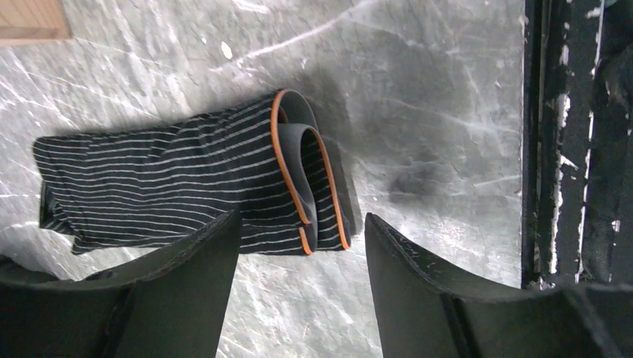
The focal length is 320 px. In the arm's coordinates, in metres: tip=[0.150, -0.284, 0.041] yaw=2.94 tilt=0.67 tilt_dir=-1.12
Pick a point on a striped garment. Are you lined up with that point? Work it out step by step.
Striped garment: pixel (139, 186)
Going straight down, the gripper lands at: (302, 218)
Offset right in the picture ≈ -0.126 m
Offset up in the picture ≈ -0.009 m (as if seen from straight overhead; perspective puts the point's pixel above the landing spot)
Picture right, in the arm's axes = (cos(yaw), sin(yaw)) = (cos(2.94), sin(2.94)) = (-0.980, 0.200)
Picture up, in the arm's axes = (-sin(yaw), cos(yaw)) = (-0.200, -0.980)
Move = offset right × picture right + offset up × picture up = -0.126 × (-0.980, 0.200) + (-0.009) × (-0.200, -0.980) = (0.125, -0.016) m
Goal = tip + move = (0.150, -0.284) + (0.125, -0.016) = (0.275, -0.300) m
Length of the move = √(0.125² + (-0.016)²) = 0.126 m
Lined up (within 0.02 m)? 0.126 ≥ 0.02, so no
